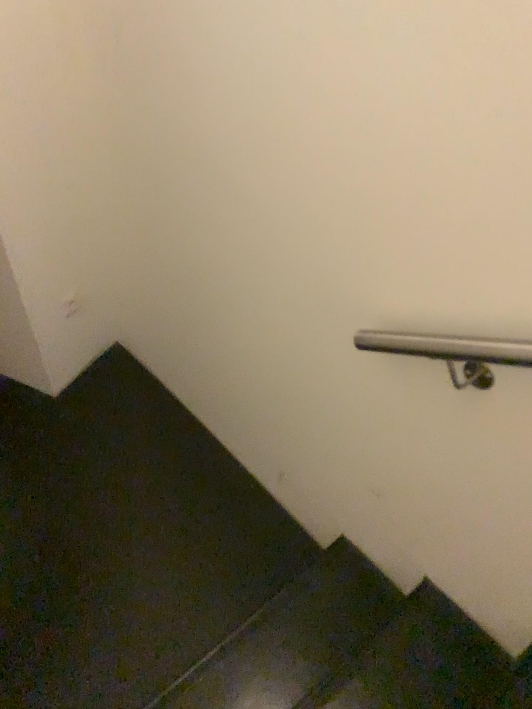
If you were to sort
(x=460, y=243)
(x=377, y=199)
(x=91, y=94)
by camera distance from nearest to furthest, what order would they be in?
(x=460, y=243) → (x=377, y=199) → (x=91, y=94)

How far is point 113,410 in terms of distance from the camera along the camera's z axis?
2.34 metres

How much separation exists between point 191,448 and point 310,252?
1164 millimetres

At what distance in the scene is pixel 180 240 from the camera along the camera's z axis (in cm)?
174

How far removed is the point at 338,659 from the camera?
1.48 metres

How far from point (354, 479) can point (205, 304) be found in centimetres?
68

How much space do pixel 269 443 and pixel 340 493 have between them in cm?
31

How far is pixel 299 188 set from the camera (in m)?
1.22

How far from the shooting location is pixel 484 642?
4.58 ft

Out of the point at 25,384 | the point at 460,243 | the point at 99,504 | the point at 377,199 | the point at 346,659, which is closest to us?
the point at 460,243

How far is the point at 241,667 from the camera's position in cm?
149

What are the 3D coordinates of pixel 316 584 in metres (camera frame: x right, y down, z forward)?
(0.15, 0.68, 1.68)

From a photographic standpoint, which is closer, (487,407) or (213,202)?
(487,407)

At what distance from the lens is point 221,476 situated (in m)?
2.12

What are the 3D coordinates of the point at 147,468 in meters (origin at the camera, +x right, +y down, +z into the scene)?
(-0.43, 0.44, 2.14)

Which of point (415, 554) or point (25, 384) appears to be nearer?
point (415, 554)

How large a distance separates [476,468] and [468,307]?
36 cm

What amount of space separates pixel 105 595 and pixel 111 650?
0.17m

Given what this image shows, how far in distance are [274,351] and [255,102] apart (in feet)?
2.13

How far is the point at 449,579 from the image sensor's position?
1.43 metres

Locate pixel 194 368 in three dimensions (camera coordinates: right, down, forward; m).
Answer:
(-0.25, 0.08, 2.07)

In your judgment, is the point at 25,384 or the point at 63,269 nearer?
the point at 63,269

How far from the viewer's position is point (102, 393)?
2.40m
